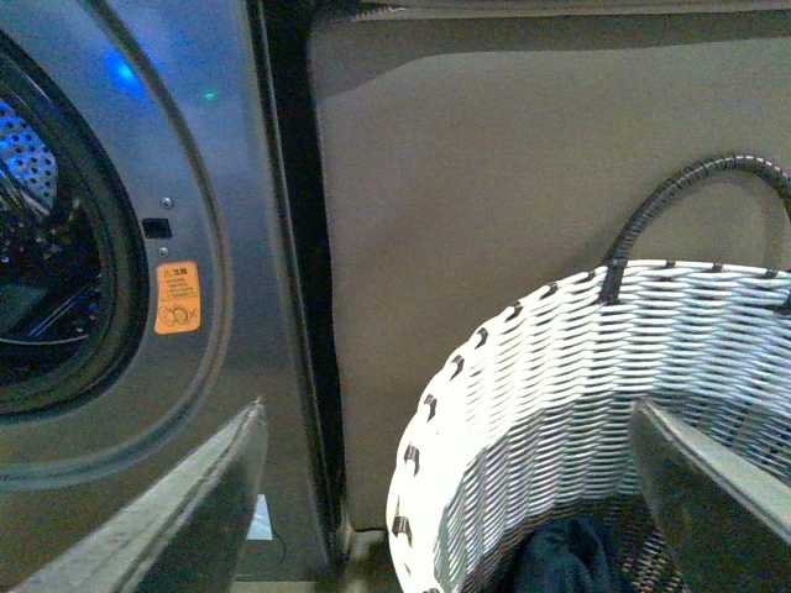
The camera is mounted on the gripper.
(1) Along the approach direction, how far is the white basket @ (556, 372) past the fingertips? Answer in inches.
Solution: 8.3 in
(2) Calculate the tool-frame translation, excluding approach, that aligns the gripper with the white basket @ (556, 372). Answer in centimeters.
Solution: right by 10.9 cm, down by 15.6 cm
